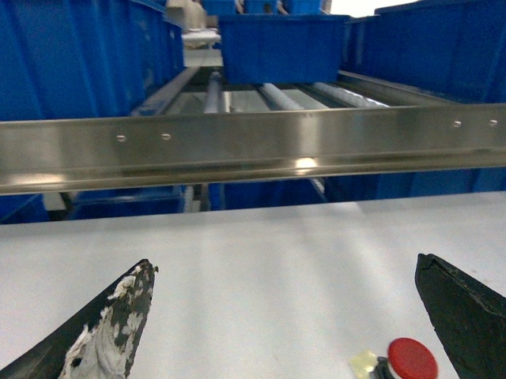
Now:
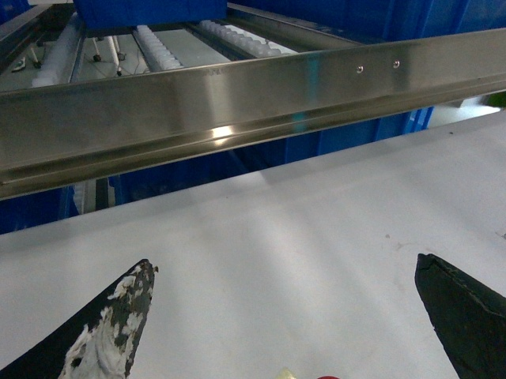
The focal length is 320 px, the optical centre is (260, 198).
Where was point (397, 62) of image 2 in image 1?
[493, 121]
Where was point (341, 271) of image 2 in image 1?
hidden
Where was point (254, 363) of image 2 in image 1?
[342, 339]
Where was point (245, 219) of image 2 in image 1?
[340, 235]
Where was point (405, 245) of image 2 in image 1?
[491, 282]
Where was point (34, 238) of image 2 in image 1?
[180, 220]
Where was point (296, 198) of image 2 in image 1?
[387, 227]
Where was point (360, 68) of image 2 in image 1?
[457, 122]
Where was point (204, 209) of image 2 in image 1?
[307, 222]
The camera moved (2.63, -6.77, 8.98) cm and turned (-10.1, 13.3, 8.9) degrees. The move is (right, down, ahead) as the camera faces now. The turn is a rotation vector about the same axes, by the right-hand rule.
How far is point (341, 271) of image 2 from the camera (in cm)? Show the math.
Match in image 1: hidden, so can't triangulate
Depth ≈ 35.6 cm
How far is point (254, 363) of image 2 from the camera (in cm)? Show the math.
Match in image 1: (342, 339)
Lens distortion: small
With the camera's turn undone = (342, 339) rotated by (10.1, -13.3, -8.9) degrees = (278, 265)
Disparity in y = 265 - 363 = -98 px
Pixels from centre = 265 - 198 = 67 px
Depth = (focal length · move down - pixels from centre · move ahead) / disparity = (320 · (-6.77) - 67 · 8.98) / (-98) = (-2166.4 - 601.66) / (-98) = -2768.06 / (-98) = 28.2 cm
